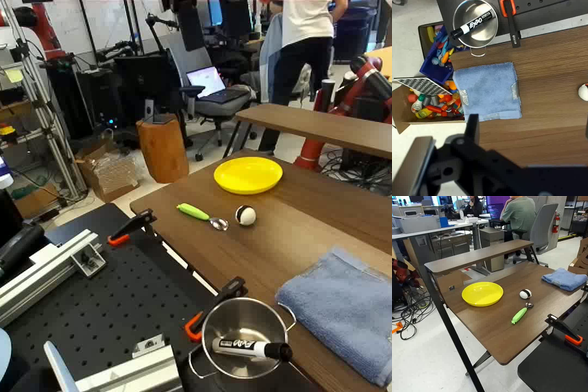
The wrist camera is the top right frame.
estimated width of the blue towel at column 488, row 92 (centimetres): 17.3
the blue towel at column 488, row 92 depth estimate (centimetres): 57.1
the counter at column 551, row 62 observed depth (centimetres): 52.6
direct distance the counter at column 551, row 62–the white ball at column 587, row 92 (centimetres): 12.3
